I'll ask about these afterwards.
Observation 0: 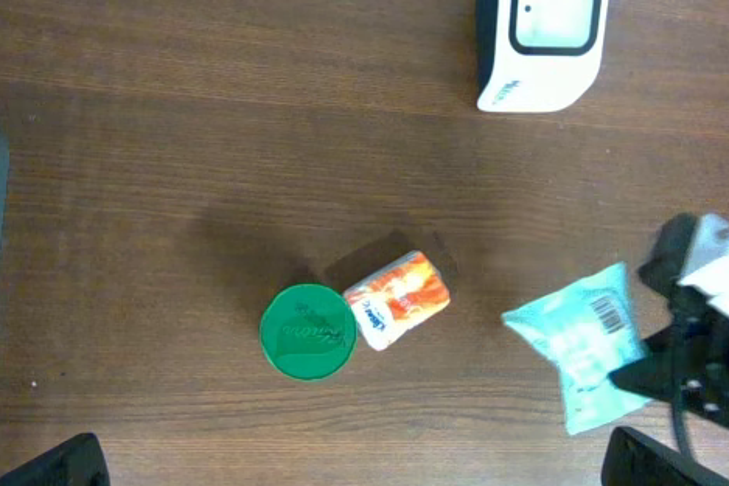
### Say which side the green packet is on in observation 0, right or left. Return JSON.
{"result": "right"}

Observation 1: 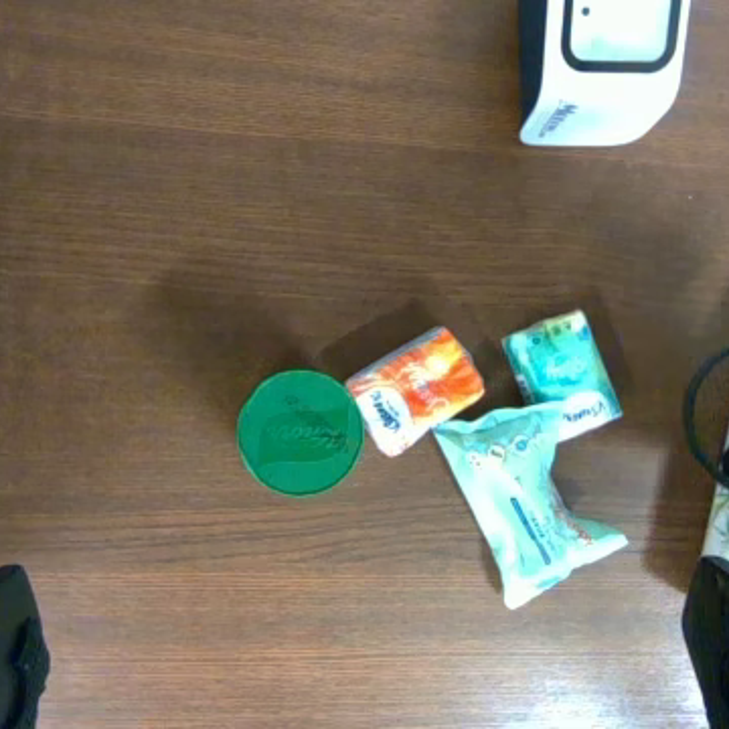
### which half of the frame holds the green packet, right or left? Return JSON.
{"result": "right"}

